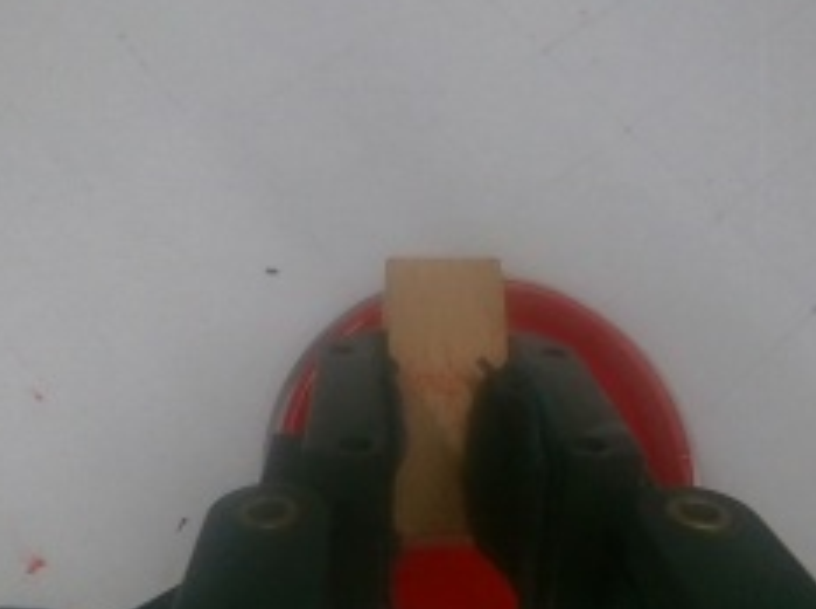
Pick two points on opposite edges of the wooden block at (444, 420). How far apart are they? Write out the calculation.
True size: about 3.6 cm
Edges: (444, 260), (444, 533)
Size in pixels = 533 - 260 = 273 px
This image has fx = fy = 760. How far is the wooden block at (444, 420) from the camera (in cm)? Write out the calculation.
Depth = focal length * true size / size in pixels = 760 * 3.6 / 273 = 10.0 cm
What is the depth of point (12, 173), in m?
0.173
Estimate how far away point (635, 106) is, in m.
0.184
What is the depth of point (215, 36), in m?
0.188
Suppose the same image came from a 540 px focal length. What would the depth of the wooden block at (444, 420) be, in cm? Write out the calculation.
Depth = focal length * true size / size in pixels = 540 * 3.6 / 273 = 7.1 cm
